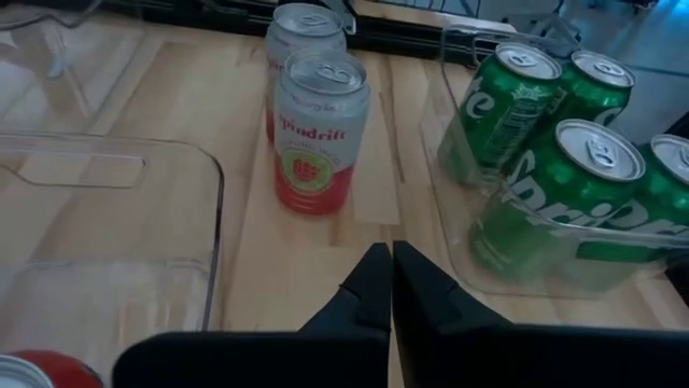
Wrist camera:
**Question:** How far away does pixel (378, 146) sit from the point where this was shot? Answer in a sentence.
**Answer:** Its depth is about 14.8 in.

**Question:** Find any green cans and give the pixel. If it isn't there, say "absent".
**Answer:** (560, 162)

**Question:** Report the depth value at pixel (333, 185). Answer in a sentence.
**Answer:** It's 10.7 in away.

